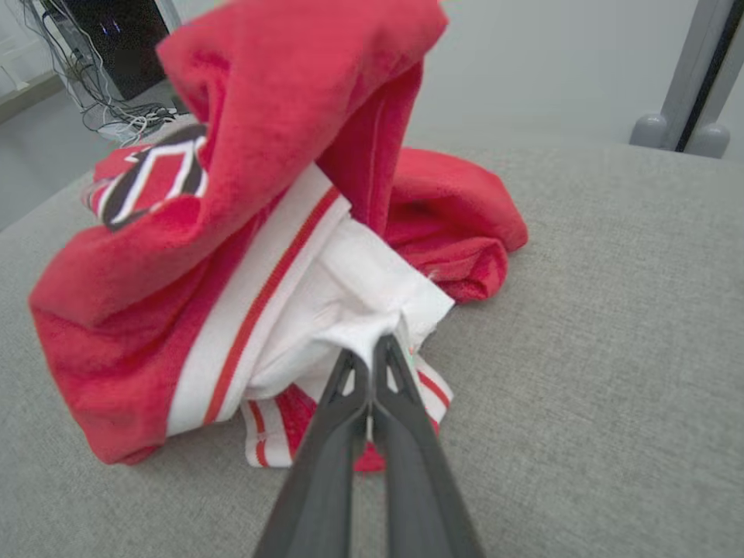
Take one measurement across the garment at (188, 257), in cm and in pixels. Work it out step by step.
Real size ≈ 16.0 cm
Edges: (33, 317), (448, 157)
Size in pixels = √((448 - 33)² + (317 - 157)²) = 445 px
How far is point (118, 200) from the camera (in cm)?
9.4
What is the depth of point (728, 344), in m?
0.146
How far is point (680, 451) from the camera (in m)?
0.126
